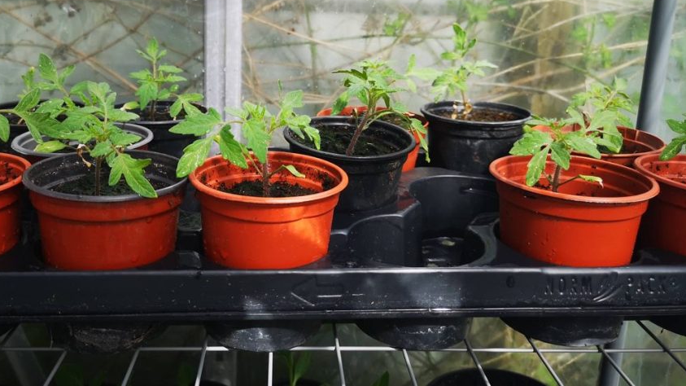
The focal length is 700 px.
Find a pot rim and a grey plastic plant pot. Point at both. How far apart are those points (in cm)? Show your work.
Pot rim: at (574, 196), depth ≈ 52.3 cm
Grey plastic plant pot: at (36, 156), depth ≈ 60.7 cm
Gap across the image ≈ 43.4 cm
Depth gap = 60.7 - 52.3 = 8.4 cm
Total distance = sqrt(gap across the image^2 + depth gap^2) = sqrt(43.4^2 + 8.4^2) = 44.2 cm
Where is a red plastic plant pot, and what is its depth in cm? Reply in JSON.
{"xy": [572, 212], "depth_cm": 53.0}
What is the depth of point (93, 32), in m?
0.819
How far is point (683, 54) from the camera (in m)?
0.766
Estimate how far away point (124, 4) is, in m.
0.806
